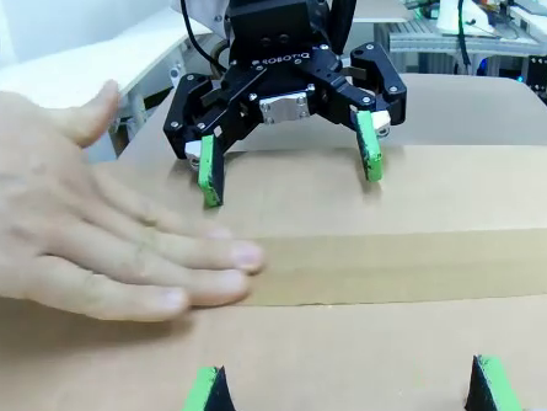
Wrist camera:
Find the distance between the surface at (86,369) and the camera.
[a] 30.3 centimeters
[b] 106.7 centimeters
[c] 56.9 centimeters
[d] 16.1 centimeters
d
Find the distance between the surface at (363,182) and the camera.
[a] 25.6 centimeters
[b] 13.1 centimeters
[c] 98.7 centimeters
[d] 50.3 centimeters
a
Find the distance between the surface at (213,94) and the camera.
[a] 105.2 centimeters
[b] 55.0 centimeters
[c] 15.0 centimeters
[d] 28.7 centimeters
d
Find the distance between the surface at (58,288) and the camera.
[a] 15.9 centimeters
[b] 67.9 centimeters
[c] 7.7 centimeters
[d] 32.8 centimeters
a
